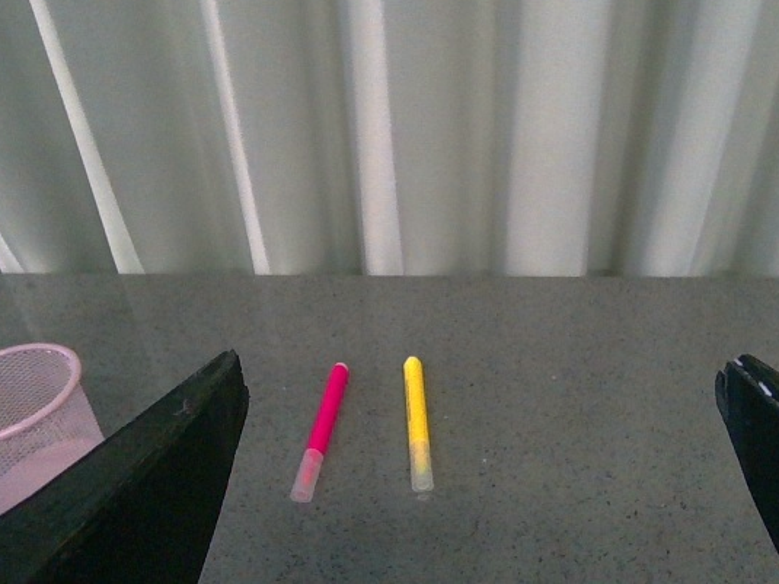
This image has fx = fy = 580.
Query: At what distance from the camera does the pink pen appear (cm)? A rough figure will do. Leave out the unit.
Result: 43
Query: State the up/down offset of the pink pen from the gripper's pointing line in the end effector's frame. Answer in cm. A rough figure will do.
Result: 29 down
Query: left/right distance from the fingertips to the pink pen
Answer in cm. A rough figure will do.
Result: 9 to the left
